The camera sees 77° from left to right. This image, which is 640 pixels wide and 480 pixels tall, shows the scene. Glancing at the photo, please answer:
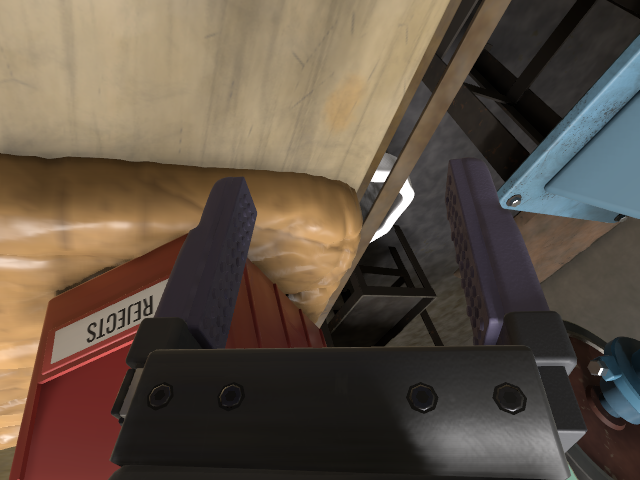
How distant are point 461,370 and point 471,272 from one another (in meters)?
0.03

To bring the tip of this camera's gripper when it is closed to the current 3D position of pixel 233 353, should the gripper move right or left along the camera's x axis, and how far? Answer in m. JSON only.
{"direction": "left", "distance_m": 0.024}

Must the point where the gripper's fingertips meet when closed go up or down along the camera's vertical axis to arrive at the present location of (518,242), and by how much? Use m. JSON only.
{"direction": "down", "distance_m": 0.017}

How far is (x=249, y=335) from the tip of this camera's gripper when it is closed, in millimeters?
154

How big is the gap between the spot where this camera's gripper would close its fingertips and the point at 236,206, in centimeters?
3.5

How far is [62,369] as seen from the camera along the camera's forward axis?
0.838 feet

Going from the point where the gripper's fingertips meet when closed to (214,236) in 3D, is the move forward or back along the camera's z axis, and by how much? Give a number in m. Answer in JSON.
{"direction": "back", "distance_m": 0.019}

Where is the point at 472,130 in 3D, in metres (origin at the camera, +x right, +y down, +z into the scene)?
(0.195, -0.140, 0.513)

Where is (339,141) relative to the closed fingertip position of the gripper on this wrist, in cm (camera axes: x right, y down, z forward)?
(0.8, -6.3, 19.5)

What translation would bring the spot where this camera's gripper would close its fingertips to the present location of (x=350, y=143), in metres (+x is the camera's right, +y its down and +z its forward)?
(0.017, -0.062, 0.200)

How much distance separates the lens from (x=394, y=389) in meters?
0.06

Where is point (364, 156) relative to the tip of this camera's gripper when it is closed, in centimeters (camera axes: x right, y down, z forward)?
(3.0, -5.5, 21.5)

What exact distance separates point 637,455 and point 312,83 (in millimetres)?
488

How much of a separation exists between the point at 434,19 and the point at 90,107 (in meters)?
0.23

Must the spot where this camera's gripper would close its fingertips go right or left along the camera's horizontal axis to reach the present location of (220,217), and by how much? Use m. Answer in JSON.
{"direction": "left", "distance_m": 0.037}

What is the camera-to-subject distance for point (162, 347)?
0.09 m

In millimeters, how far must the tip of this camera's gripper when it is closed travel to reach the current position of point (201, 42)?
169

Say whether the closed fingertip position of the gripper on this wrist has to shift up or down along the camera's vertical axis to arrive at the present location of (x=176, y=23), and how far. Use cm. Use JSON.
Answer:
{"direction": "up", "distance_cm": 10.6}

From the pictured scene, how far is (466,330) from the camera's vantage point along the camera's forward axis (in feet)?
6.30

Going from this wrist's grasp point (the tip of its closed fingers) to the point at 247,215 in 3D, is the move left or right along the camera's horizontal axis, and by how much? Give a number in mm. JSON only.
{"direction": "left", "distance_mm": 31}
